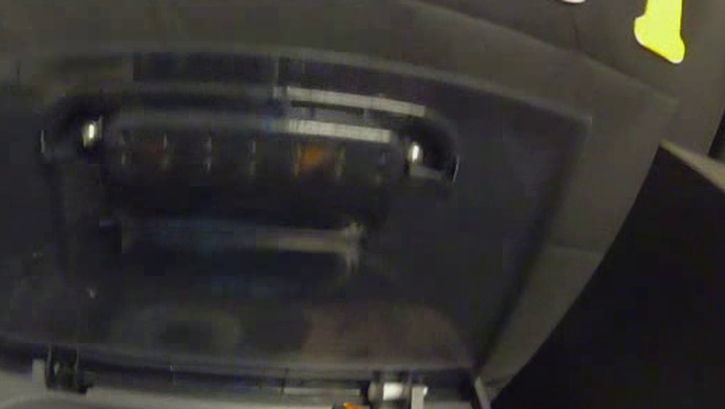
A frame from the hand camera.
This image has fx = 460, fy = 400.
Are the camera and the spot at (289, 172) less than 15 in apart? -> Yep.
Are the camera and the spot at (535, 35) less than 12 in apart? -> Nope.
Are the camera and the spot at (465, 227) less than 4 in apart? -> Nope.
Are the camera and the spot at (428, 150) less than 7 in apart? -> Nope.
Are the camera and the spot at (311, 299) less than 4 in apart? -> Nope.
